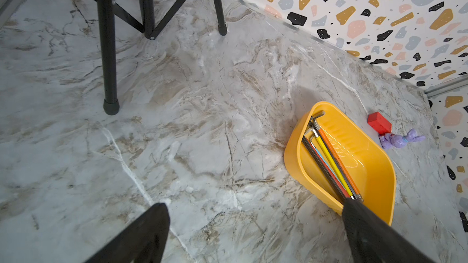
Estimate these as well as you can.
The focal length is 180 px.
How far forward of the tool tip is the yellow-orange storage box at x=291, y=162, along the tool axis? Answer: 0.186 metres
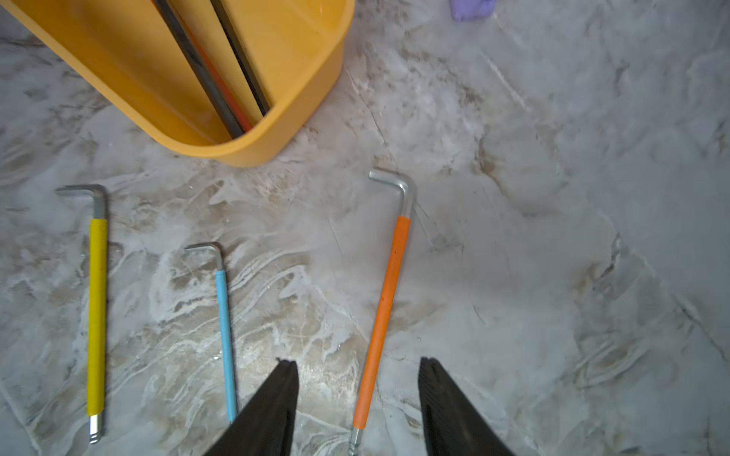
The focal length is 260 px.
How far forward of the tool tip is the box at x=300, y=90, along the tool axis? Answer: 0.111 metres
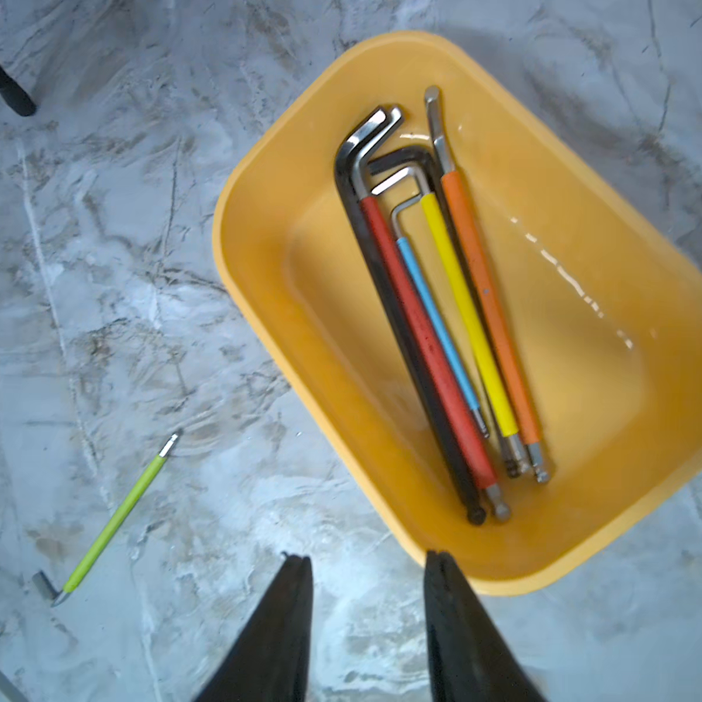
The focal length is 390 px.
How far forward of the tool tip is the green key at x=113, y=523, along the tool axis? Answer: 0.140 metres
